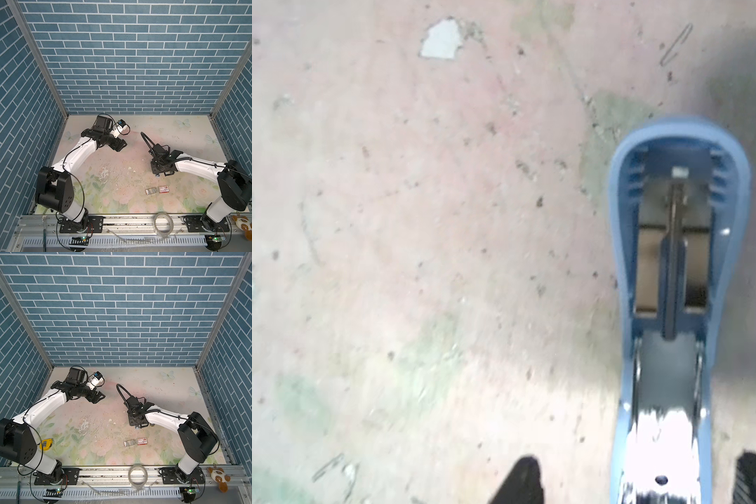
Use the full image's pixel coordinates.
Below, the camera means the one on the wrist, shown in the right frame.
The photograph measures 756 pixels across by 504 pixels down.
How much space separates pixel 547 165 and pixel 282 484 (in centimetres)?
12.5

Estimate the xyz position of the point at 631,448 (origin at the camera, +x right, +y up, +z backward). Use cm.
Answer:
(3.4, -4.7, -12.1)

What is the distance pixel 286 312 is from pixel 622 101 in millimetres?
115

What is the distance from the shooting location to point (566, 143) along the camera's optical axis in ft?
0.42

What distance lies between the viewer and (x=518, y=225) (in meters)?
0.14

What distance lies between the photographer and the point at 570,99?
12.5 cm

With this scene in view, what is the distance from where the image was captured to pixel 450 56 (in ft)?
0.44

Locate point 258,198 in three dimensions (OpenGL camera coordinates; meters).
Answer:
(-0.067, 0.016, -0.160)

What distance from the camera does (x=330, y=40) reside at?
144mm

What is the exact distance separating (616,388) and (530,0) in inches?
4.05

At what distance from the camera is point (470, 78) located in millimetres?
133

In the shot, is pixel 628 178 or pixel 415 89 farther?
pixel 415 89

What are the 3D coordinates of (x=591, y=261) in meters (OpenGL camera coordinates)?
(0.025, -0.002, -0.131)

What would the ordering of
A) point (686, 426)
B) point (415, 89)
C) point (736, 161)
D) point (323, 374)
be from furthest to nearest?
1. point (323, 374)
2. point (415, 89)
3. point (686, 426)
4. point (736, 161)

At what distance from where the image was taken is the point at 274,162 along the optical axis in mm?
156

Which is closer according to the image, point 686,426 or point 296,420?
point 686,426

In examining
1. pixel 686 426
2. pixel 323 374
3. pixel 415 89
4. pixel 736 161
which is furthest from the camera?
pixel 323 374

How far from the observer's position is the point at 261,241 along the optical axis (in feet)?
0.53

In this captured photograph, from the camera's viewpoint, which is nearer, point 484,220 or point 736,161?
point 736,161

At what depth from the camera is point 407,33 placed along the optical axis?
13.7 cm

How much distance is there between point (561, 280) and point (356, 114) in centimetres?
7.2

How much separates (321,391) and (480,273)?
60mm

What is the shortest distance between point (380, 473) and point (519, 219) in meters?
0.09
